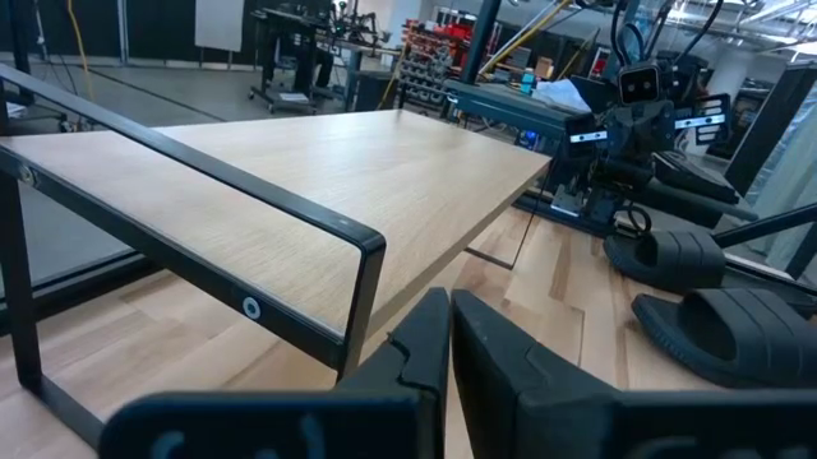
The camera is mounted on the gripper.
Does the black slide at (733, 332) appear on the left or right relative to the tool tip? right
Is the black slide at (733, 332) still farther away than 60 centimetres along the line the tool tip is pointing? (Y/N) N.
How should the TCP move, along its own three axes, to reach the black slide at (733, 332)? Right: 30.7 centimetres; down: 17.4 centimetres; forward: 25.2 centimetres.
